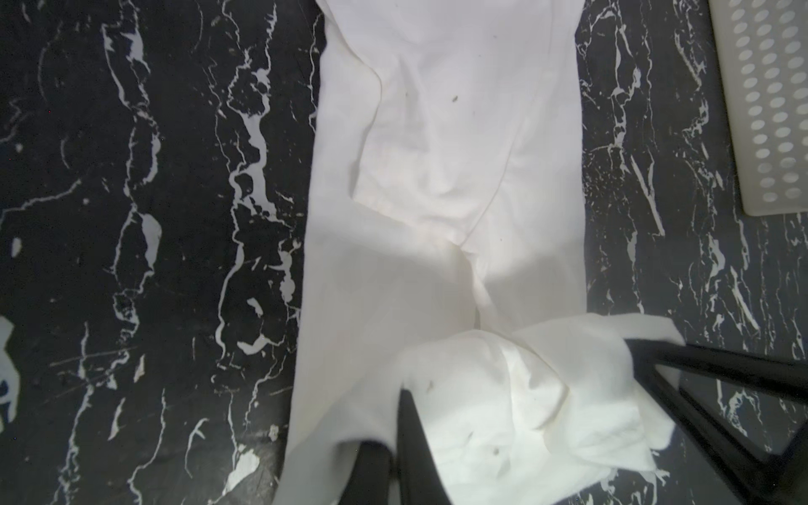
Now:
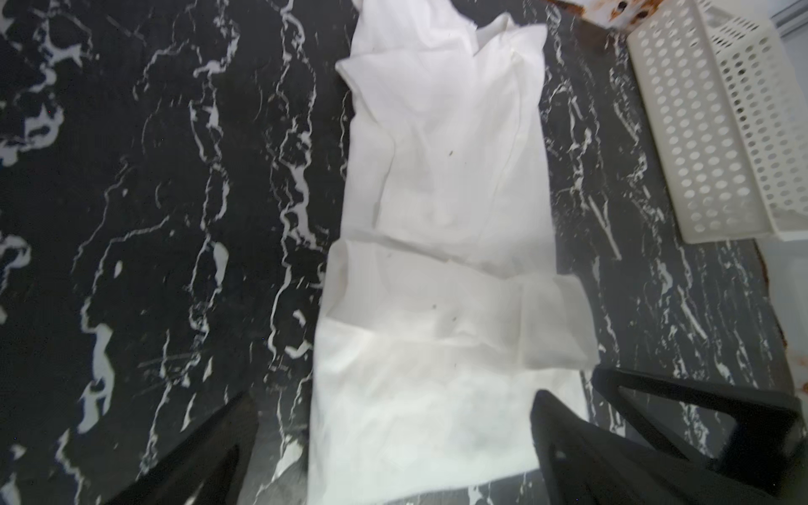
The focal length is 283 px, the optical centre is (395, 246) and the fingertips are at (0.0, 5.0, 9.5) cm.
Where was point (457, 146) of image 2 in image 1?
[464, 89]
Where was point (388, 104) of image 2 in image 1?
[372, 32]
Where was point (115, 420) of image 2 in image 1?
[25, 428]
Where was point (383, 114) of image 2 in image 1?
[364, 45]
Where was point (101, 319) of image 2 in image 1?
out of view
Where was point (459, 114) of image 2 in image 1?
[468, 46]
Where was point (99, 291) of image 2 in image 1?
out of view
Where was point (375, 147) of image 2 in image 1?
[354, 89]
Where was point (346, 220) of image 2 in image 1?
[316, 186]
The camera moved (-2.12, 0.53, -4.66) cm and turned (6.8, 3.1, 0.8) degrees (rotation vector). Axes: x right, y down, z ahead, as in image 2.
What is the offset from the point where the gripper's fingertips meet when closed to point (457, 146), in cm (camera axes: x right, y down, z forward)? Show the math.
Same point in image 1: (464, 89)
Lens distortion: small, but non-square pixels can throw off triangulation
Depth by eye ≈ 27.1 cm
Right of the camera ≈ 6.0 cm
Down from the camera ≈ -9.0 cm
Offset = (right, down, depth) - fingertips = (6.0, -9.0, 27.1) - (0.0, 5.0, 9.5) = (6.0, -14.0, 17.6) cm
Between the fingers? no
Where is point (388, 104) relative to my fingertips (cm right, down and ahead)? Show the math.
Same point in image 1: (372, 32)
Lens distortion: small
Without the rotation = (372, 32) rotated by (-6.8, -3.1, -0.8) degrees = (356, 80)
Disparity in x = 356 - 388 = -32 px
Pixels from centre = 356 - 395 = -39 px
Depth = (focal length * move right - pixels from centre * move ahead) / disparity = (283 * (-2.12) - (-39) * (-4.66)) / (-32) = (-599.96 - 181.74) / (-32) = -781.7 / (-32) = 24.4 cm
Right of the camera ≈ -0.6 cm
Down from the camera ≈ -11.4 cm
Offset = (right, down, depth) - fingertips = (-0.6, -11.4, 24.4) - (0.0, 5.0, 9.5) = (-0.6, -16.4, 14.9) cm
Between the fingers? no
